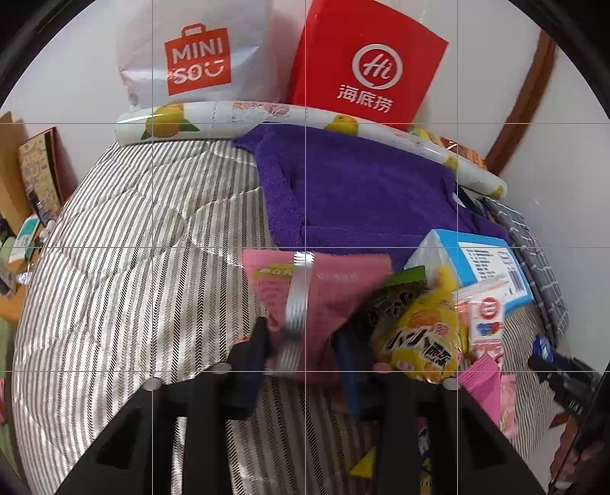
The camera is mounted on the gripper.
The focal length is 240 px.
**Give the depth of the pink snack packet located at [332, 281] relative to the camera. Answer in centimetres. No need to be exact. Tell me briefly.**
Somewhere near 11 centimeters.

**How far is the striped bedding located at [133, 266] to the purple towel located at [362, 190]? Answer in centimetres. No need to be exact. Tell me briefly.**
approx 26 centimeters

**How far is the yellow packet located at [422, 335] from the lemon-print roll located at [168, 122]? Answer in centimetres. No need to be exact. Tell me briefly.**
~35 centimeters

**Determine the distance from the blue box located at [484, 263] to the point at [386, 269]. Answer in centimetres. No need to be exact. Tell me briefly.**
Roughly 13 centimeters.

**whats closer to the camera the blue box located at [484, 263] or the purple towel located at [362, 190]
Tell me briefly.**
Pretty sure it's the blue box.

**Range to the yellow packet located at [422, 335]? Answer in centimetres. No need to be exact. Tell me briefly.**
Estimated at 10 centimeters.

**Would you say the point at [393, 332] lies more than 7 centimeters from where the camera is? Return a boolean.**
True

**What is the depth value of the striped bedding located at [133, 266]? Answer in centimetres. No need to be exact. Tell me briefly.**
Roughly 15 centimeters.

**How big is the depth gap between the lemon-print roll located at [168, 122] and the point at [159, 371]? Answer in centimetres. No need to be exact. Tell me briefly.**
11 centimeters, approximately.

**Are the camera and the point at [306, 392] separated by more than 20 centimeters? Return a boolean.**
False

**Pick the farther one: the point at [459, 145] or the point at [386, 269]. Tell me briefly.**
That's the point at [459, 145].

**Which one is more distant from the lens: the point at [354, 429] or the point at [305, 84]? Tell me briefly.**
I think the point at [305, 84].

